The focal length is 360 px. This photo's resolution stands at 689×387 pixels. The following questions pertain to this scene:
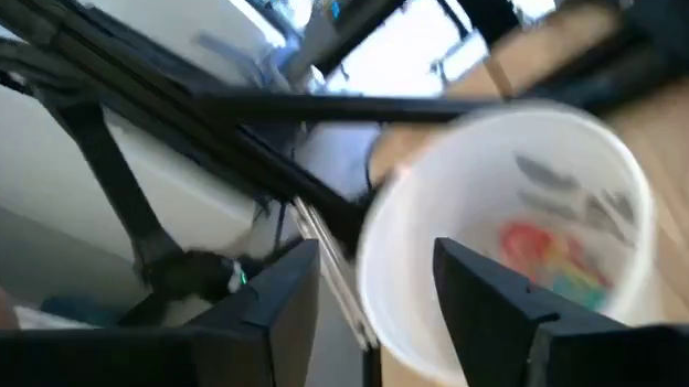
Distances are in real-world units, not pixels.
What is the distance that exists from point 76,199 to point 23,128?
0.58 meters

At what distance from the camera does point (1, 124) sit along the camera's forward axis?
2.22m

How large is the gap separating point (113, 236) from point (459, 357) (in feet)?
10.95

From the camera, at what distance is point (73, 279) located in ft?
10.42

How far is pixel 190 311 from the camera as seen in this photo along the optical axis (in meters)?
0.49

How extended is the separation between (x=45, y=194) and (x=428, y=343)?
319.2cm

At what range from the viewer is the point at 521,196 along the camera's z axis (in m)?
0.25

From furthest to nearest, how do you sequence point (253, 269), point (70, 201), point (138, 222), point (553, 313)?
point (70, 201) → point (253, 269) → point (138, 222) → point (553, 313)

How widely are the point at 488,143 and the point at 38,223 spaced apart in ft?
11.66

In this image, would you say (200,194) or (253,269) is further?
(200,194)

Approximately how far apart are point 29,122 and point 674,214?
9.853 feet

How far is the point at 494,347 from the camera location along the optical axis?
7.1 centimetres

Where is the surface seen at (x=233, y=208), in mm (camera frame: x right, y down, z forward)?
(-884, 123, 2859)

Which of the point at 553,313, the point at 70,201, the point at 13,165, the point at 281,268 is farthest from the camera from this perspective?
the point at 70,201

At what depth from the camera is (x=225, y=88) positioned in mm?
280

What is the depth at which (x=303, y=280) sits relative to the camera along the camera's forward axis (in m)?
0.08

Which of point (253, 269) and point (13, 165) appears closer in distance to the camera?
point (253, 269)

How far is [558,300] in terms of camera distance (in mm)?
67

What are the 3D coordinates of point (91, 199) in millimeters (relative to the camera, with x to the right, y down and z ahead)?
(-1856, 40, 2613)

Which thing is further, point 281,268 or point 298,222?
point 298,222

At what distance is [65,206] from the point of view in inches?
102.85

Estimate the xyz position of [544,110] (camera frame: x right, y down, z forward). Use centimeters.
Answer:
(10.4, -4.3, 18.3)

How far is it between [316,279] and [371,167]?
16.13 inches
